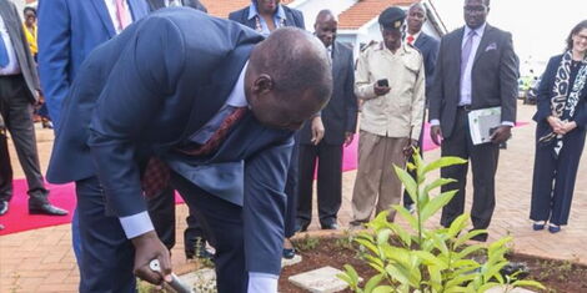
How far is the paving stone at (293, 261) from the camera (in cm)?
362.9
